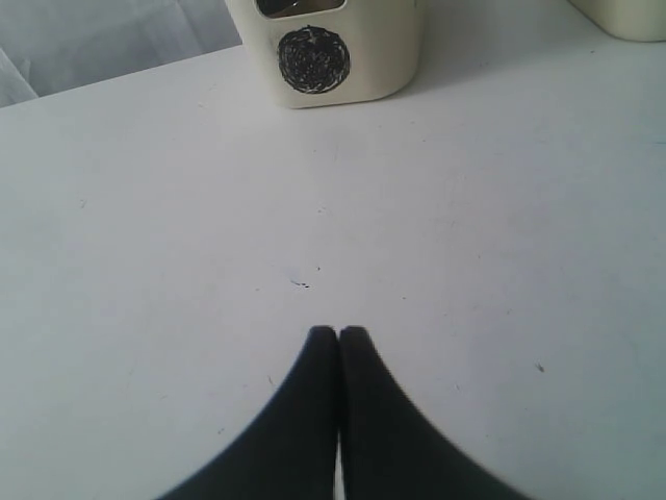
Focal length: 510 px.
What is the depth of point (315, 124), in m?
0.48
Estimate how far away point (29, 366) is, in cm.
32.9
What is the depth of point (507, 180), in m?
0.36
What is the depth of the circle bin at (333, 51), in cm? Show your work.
True size ≈ 15.5 cm
Edges: (250, 54), (418, 54)
Size in pixels = 418 - 250 = 168 px
Depth = focal length · true size / size in pixels = 510 · 15.5 / 168 = 47.1 cm
